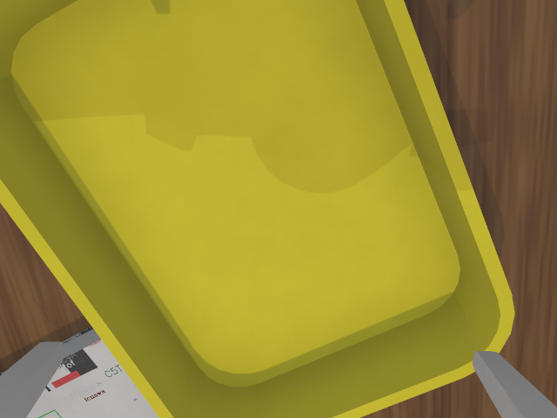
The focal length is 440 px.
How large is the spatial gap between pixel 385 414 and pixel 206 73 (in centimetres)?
27.1

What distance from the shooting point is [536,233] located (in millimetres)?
283

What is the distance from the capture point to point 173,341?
296 mm

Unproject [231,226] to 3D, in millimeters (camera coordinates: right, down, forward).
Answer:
(-29, 11, 277)

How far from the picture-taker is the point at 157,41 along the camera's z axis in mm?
242

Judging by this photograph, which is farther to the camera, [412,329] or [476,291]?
[412,329]

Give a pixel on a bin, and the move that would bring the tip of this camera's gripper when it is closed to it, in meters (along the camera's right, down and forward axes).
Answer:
(249, 199), offset (-0.016, -0.044, 0.154)

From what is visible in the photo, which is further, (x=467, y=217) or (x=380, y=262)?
(x=380, y=262)

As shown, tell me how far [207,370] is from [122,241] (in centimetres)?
11.0

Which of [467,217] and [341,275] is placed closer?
[467,217]

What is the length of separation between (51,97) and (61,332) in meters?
0.159

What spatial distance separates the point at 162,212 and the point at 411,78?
0.163 m

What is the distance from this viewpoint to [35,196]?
22.9cm

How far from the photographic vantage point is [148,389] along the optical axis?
0.251 metres

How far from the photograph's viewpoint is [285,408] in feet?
0.926

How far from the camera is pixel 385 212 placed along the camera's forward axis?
10.81 inches

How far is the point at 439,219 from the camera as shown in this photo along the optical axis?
276 millimetres

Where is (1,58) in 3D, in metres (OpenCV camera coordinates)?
(-0.147, -0.079, 0.235)
